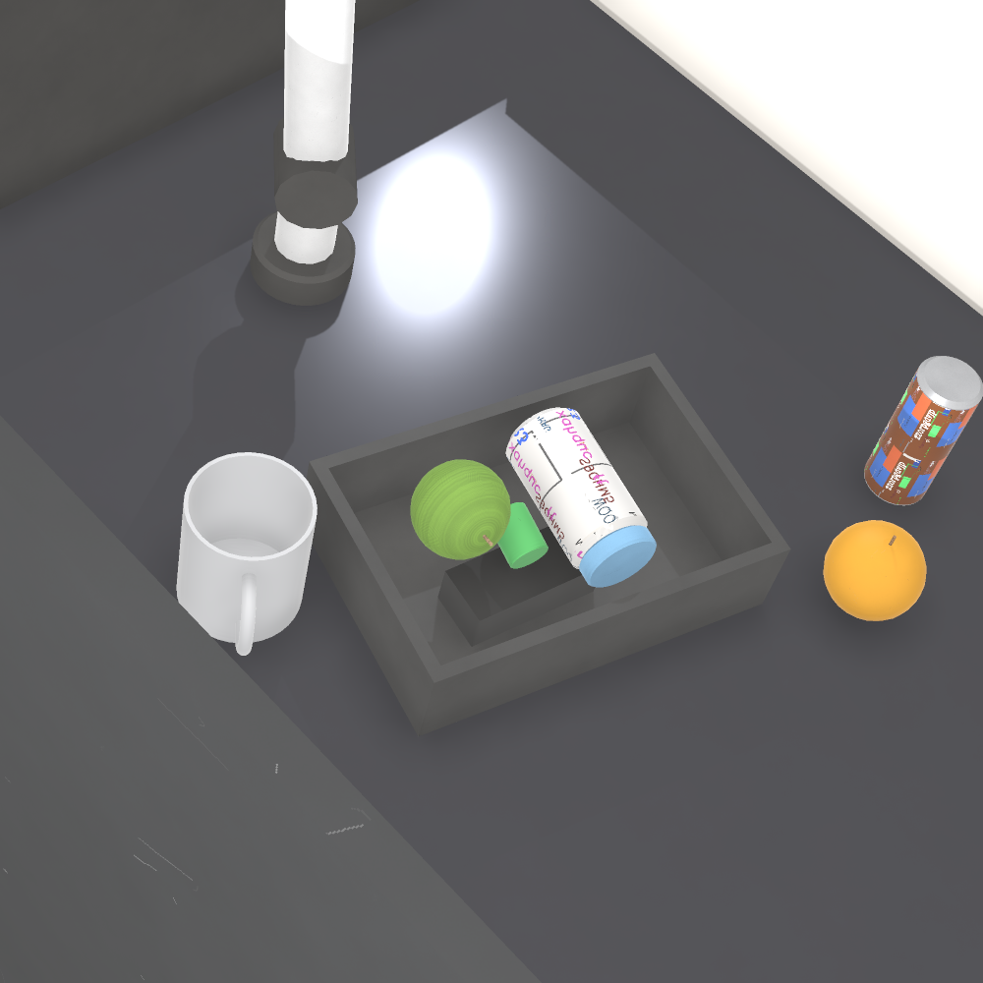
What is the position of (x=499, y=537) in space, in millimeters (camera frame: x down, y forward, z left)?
(33, 1399, -6)

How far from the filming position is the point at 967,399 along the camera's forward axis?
1.49 meters

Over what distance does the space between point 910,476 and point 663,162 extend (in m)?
0.41

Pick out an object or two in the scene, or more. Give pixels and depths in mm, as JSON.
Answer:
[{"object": "can", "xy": [923, 430], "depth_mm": 1515}, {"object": "mug", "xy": [251, 525], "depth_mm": 1445}]

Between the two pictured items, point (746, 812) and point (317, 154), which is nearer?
point (746, 812)

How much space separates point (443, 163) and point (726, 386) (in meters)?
0.33

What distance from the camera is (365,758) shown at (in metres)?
1.37

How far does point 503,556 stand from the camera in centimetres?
144.8

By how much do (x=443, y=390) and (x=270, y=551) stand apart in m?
0.22

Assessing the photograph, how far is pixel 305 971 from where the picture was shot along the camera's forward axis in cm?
78.4

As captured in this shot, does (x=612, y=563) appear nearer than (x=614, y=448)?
Yes

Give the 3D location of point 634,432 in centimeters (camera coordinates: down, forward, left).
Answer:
(-4.8, 158.7, -11.6)

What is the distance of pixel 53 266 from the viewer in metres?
1.59

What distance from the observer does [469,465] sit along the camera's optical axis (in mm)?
1389

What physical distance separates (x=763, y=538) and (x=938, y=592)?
0.18 meters

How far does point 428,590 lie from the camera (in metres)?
1.46

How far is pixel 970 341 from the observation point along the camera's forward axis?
5.637 ft

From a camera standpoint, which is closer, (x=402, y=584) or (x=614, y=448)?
(x=402, y=584)
